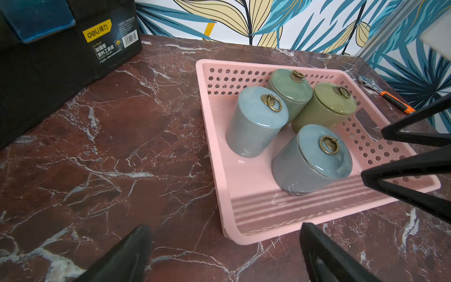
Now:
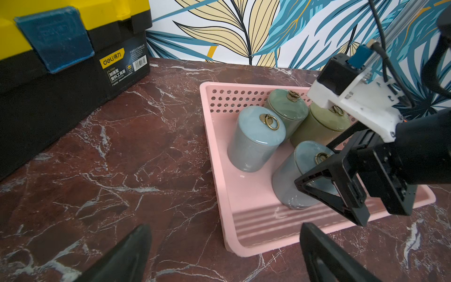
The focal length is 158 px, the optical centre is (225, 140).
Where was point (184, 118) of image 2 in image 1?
[179, 100]
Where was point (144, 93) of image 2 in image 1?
[136, 73]
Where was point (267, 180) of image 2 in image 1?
[267, 165]
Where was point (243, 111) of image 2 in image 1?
[243, 91]
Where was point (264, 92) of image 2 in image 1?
[265, 73]
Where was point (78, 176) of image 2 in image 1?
[65, 160]
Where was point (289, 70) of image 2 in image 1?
[292, 52]
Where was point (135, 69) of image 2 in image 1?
[125, 45]
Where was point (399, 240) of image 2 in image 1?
[398, 225]
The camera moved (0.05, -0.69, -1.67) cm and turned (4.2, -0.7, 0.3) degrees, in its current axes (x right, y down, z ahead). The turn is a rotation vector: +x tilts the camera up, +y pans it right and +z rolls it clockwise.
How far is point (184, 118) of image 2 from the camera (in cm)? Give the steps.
Same point in image 1: (179, 100)
Lens distortion: small
With the camera's turn undone = (179, 100) rotated by (-4.2, 0.7, -0.3) degrees = (182, 112)
Shift in y = 112 − 118 = -6 px, too small to triangulate
Depth by eye ≈ 34.2 cm
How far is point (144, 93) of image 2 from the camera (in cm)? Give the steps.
Same point in image 1: (136, 73)
Lens distortion: small
With the camera's turn undone = (136, 73) rotated by (-4.2, 0.7, -0.3) degrees = (141, 87)
Shift in y = 87 − 93 = -6 px, too small to triangulate
Depth by eye ≈ 36.1 cm
